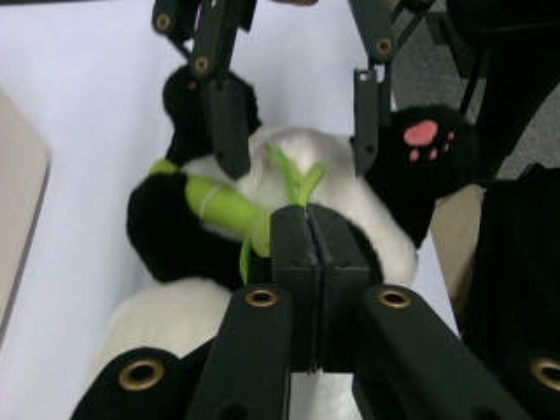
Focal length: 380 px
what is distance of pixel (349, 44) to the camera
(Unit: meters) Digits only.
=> 0.365
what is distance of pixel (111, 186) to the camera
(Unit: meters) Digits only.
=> 0.295
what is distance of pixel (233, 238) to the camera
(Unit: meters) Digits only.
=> 0.169
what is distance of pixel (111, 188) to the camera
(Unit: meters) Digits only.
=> 0.294
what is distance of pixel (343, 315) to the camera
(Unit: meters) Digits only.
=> 0.079
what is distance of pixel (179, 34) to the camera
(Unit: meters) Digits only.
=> 0.174
